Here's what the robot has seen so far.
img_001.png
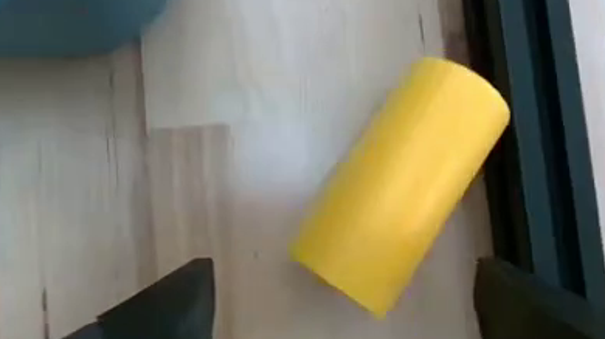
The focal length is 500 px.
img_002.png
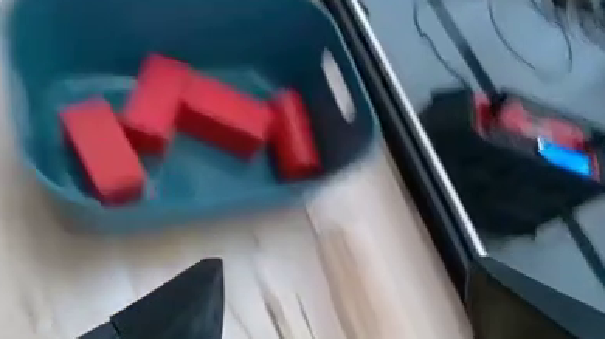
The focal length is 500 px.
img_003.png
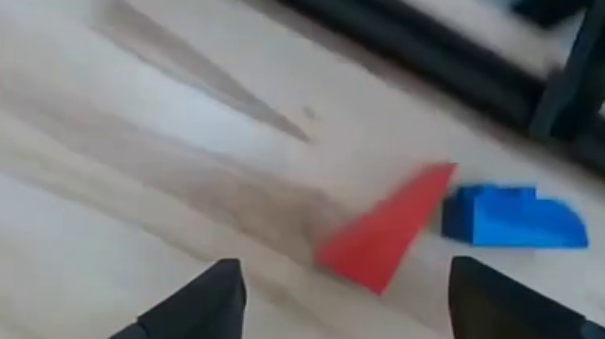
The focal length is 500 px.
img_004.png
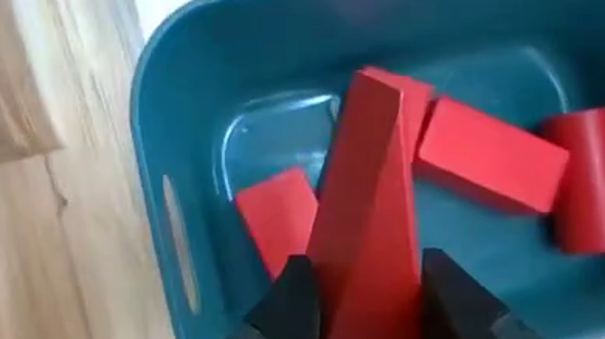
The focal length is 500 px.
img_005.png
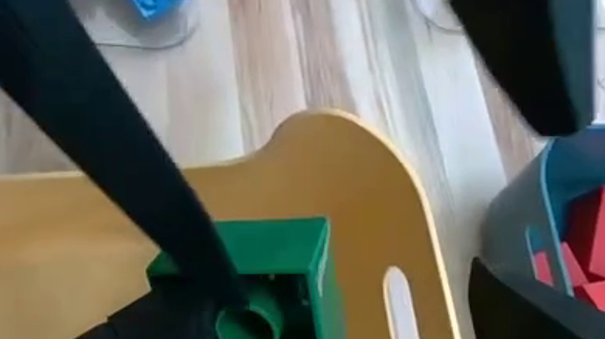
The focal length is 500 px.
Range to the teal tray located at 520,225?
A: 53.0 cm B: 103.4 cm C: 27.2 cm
C
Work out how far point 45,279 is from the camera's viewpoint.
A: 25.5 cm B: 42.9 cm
A
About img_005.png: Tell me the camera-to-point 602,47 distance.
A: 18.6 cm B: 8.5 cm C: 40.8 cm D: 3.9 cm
C
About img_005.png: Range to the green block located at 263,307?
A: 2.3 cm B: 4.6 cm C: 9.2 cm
C
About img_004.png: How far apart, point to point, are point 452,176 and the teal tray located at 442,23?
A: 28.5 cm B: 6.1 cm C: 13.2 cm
B
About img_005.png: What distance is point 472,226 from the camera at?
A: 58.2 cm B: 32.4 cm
B
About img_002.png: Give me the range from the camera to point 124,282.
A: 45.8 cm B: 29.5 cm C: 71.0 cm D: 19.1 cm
B
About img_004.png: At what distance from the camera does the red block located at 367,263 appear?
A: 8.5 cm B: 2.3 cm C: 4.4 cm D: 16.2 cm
A
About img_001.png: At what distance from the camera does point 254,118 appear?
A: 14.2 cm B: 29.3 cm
A
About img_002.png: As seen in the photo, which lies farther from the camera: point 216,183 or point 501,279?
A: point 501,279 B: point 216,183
B
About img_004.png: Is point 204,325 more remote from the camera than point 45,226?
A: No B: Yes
A
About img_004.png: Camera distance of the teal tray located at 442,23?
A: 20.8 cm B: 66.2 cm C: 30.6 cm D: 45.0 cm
A
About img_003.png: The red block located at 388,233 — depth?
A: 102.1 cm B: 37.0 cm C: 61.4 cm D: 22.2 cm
D
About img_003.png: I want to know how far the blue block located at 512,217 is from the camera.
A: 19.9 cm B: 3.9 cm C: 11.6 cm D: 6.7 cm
A
